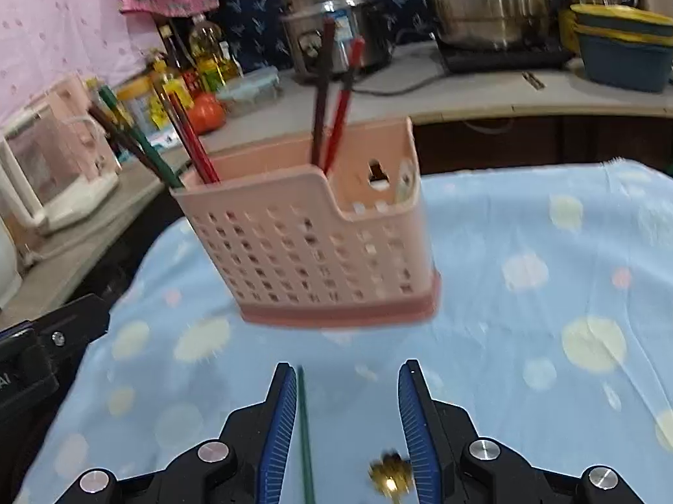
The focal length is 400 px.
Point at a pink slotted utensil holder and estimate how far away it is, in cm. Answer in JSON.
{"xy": [306, 249], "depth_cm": 29.1}
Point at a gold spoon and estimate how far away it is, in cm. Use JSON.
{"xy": [393, 474], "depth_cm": 22.4}
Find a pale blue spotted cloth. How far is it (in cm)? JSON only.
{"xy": [605, 325], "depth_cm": 25.8}
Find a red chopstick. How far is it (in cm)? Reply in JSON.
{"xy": [356, 59], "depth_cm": 24.8}
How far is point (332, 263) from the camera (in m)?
0.296
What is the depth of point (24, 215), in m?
0.507
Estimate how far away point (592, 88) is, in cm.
57.0
